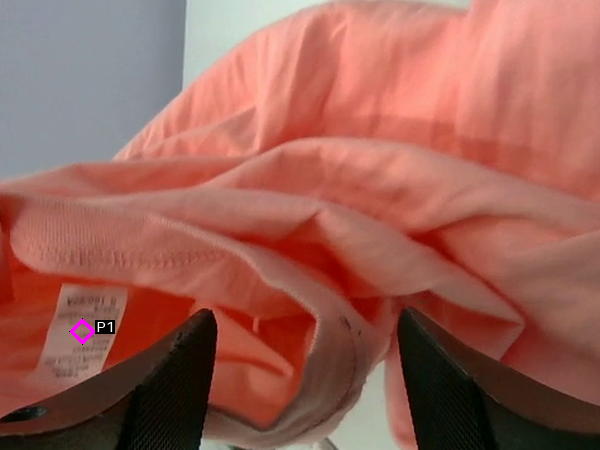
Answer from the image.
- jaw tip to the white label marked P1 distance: 7.1cm.
